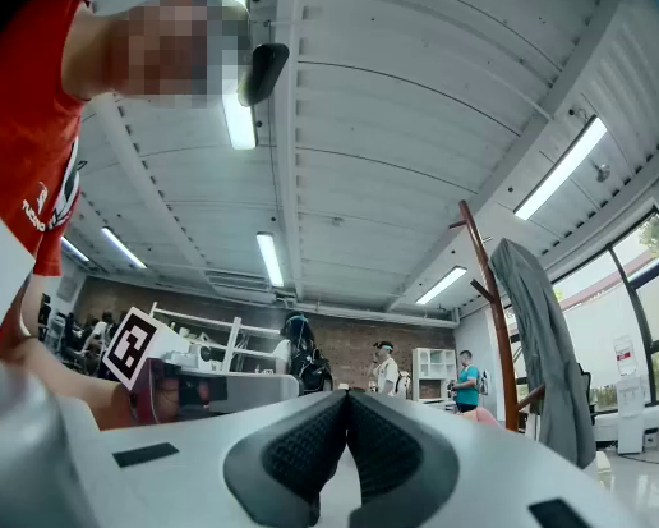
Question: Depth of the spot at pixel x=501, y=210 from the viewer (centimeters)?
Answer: Around 177.2 centimeters.

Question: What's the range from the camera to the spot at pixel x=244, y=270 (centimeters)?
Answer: The camera is 350.5 centimeters from the spot at pixel x=244, y=270.

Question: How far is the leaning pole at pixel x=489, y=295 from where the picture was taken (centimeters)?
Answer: Estimated at 40.5 centimeters.

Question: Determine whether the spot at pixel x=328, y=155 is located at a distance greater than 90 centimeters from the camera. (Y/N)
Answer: Y.

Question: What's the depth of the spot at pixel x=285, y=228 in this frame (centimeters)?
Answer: 257.8 centimeters, roughly.

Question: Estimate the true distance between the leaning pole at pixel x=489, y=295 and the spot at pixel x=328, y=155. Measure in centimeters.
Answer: Around 176.9 centimeters, point to point.

